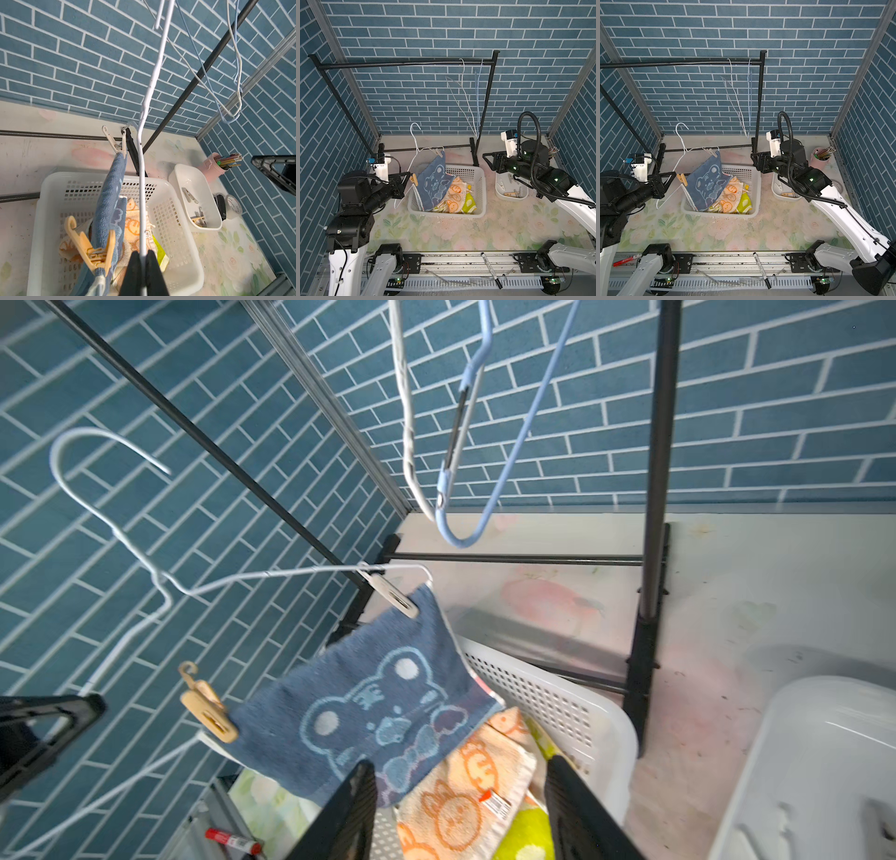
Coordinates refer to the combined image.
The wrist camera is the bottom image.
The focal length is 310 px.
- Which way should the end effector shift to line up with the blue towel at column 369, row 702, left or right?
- left
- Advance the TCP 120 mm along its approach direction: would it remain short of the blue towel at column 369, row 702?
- yep
